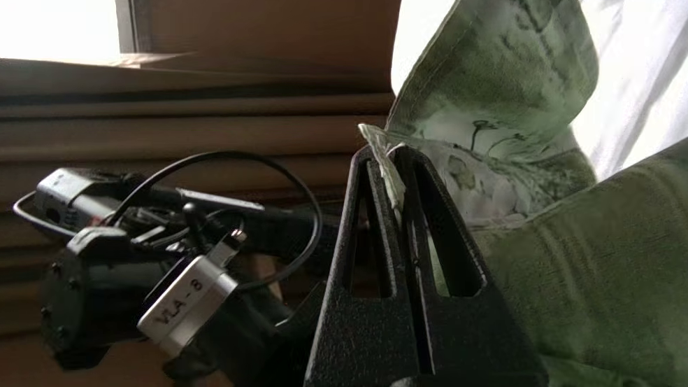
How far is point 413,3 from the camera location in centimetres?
72.1

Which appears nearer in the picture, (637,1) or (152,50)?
(637,1)

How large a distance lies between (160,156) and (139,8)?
16.77 inches

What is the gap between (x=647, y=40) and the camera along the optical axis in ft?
1.134

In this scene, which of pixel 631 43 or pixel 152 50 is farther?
pixel 152 50

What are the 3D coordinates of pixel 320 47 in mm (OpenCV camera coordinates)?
(-75, -480, 1462)

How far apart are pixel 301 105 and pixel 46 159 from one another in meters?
0.741

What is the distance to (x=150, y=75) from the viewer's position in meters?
1.305

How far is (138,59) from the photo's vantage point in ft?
4.413

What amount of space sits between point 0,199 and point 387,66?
1.237 m

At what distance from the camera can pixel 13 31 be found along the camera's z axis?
1356 mm

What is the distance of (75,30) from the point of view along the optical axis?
139.6cm

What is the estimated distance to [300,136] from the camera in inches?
55.01

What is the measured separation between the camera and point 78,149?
1287 mm

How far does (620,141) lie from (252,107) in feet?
3.830

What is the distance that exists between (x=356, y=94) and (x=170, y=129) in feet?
1.927

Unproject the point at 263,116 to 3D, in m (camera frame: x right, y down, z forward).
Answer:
(-0.252, -0.245, 1.431)

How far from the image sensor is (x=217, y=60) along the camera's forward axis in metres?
1.392

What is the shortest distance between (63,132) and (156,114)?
0.848 ft

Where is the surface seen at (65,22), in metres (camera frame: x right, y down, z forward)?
(-0.853, -0.526, 1.378)

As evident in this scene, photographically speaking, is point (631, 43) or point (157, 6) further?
point (157, 6)
